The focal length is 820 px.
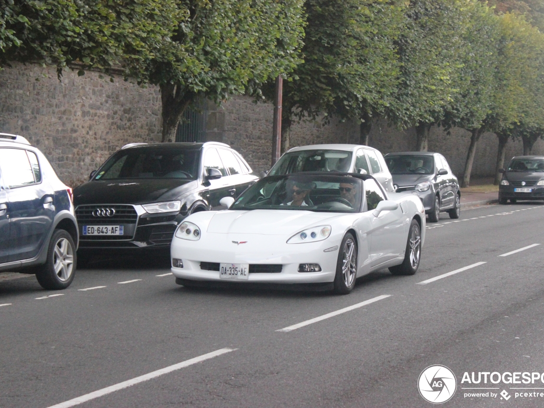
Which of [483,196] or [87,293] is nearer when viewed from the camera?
[87,293]

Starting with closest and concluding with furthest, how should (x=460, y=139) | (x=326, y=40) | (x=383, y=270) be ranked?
(x=383, y=270) < (x=326, y=40) < (x=460, y=139)

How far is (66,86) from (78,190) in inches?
480

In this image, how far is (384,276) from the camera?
429 inches

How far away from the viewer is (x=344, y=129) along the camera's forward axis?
3918 cm

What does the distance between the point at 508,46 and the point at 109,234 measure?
33.5 metres

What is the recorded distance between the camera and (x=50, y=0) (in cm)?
1252

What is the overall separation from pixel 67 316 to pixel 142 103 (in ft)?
63.9

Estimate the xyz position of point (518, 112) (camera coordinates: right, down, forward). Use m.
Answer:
(13.12, -4.88, 43.78)

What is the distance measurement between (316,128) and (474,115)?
7184 mm

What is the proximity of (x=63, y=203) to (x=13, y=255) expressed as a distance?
4.01 ft

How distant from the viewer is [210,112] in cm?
2982

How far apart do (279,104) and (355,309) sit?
42.4 ft

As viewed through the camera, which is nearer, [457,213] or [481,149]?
[457,213]

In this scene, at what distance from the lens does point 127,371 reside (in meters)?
5.58

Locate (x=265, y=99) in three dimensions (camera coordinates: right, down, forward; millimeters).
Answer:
(-193, -3008, 23546)

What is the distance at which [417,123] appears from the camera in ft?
101

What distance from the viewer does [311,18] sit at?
2310 centimetres

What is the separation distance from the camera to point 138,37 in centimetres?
1477

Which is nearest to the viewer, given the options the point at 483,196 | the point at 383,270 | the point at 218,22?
the point at 383,270

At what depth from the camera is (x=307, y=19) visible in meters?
23.2

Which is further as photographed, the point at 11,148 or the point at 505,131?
the point at 505,131

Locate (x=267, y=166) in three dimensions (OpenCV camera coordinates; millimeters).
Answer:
(-199, -1551, 34094)
